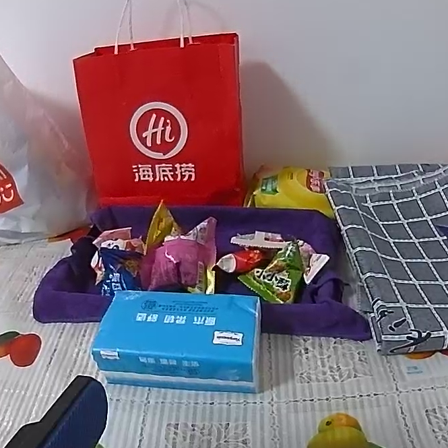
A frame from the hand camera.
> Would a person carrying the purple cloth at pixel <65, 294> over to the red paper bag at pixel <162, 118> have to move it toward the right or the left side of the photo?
right
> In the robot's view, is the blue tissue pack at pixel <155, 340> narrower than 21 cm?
yes
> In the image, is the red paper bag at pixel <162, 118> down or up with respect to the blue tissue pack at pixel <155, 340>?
up
